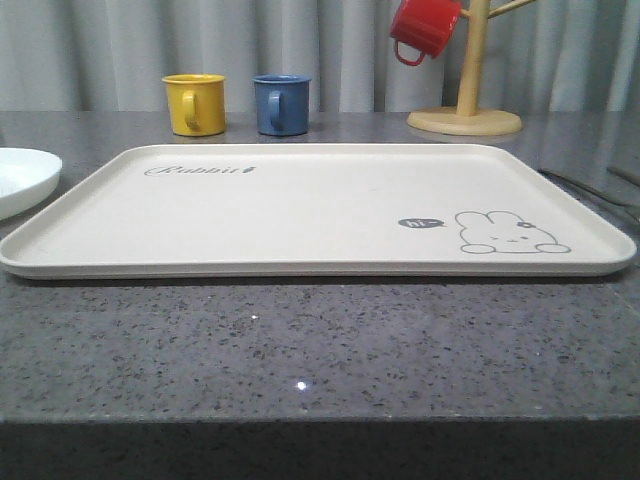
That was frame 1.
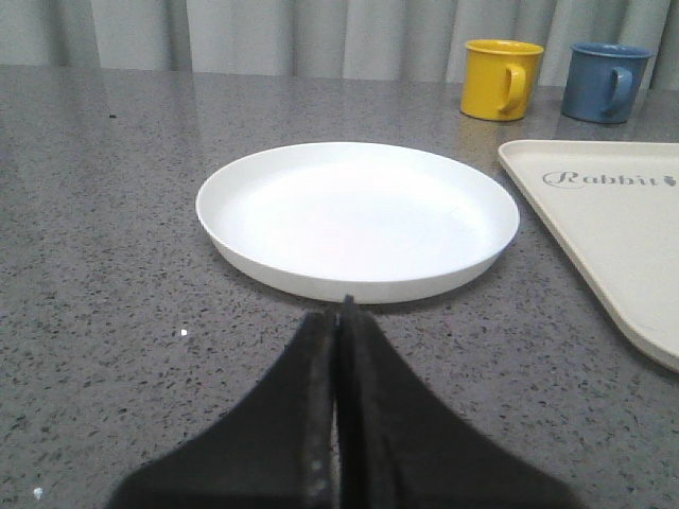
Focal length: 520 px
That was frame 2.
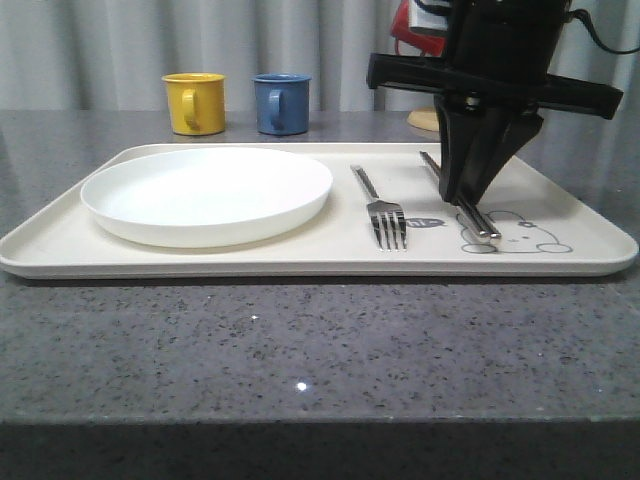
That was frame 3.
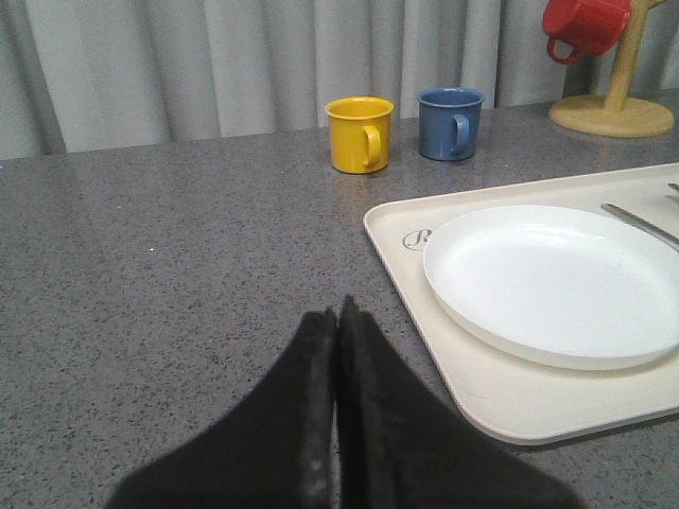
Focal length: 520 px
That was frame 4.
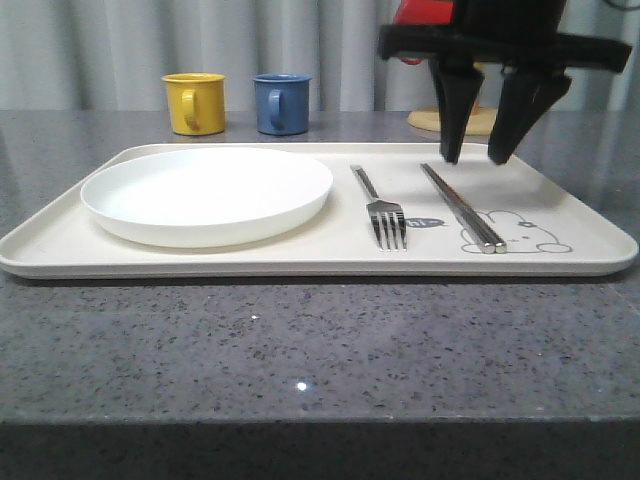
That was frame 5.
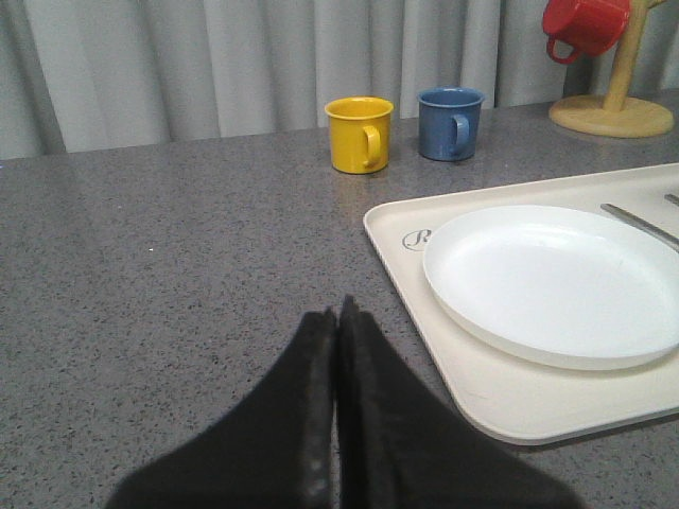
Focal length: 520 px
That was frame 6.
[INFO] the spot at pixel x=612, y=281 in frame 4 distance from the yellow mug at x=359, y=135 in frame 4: 29 centimeters.
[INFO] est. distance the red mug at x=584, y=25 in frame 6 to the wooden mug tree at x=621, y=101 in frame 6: 14 centimeters.
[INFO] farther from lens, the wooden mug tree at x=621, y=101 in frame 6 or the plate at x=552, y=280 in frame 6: The wooden mug tree.
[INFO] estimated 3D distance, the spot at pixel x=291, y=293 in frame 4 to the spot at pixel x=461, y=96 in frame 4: 36 centimeters.
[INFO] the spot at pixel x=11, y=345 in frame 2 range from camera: 21 centimeters.
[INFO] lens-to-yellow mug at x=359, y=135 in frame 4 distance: 56 centimeters.
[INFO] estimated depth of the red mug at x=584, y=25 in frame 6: 62 centimeters.
